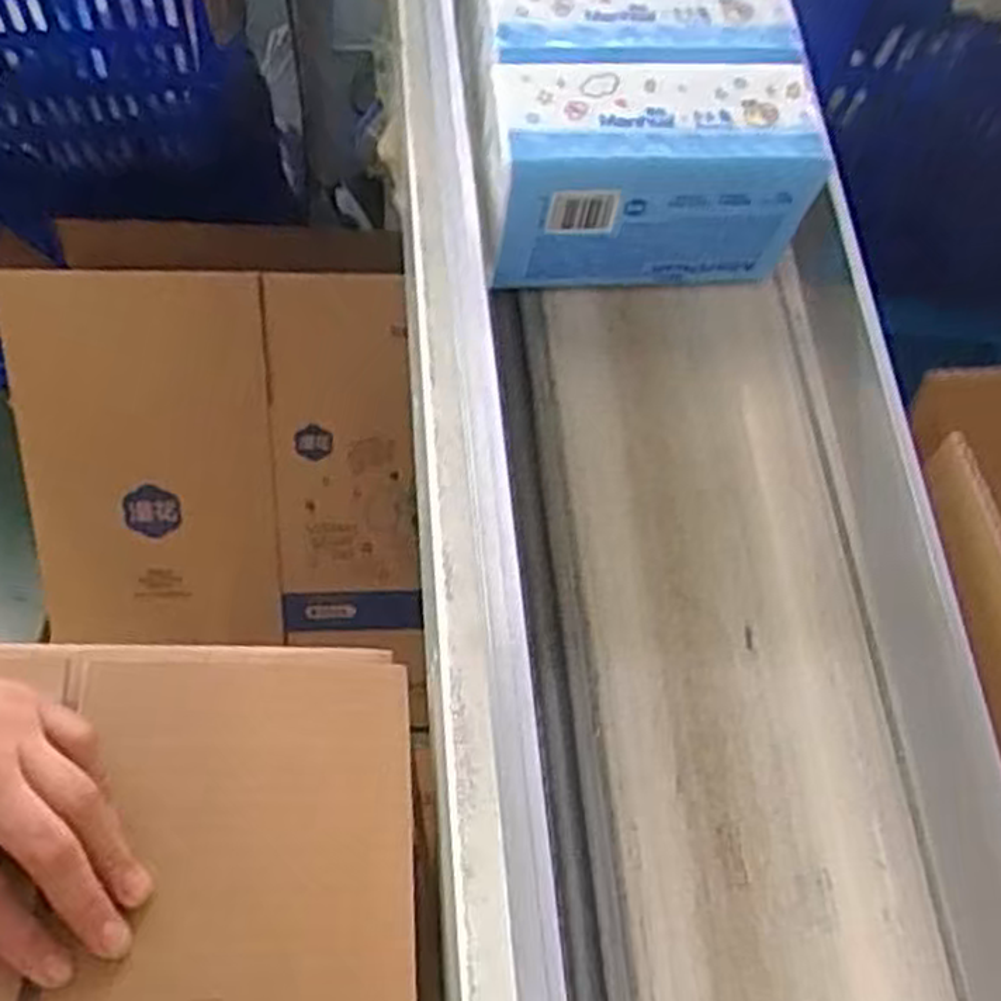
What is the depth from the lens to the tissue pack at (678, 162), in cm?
45.7
